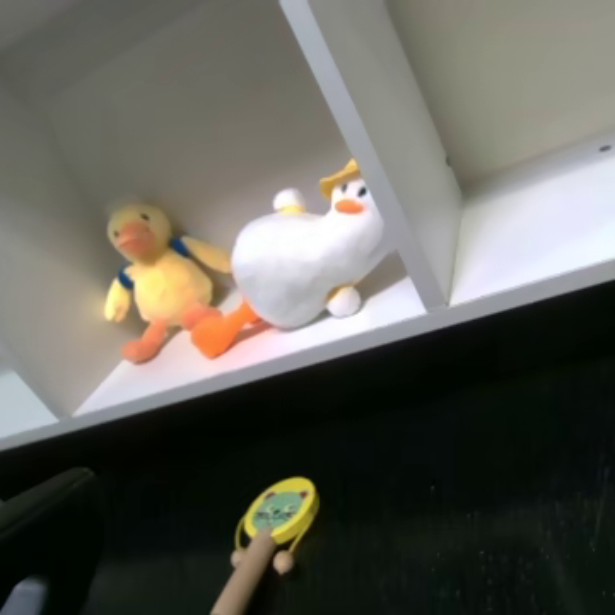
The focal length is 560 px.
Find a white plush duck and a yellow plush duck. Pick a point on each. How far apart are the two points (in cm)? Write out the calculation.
White plush duck: at (303, 257), depth ≈ 34.2 cm
Yellow plush duck: at (163, 275), depth ≈ 45.7 cm
Gap across the image ≈ 12.9 cm
Depth gap = 45.7 - 34.2 = 11.5 cm
Distance = √(gap across the image² + depth gap²) = √(12.9² + 11.5²) = 17.3 cm
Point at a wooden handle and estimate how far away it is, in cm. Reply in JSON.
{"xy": [246, 574], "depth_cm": 31.4}
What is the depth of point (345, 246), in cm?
33.7
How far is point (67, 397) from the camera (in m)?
0.433
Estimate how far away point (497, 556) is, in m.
0.272
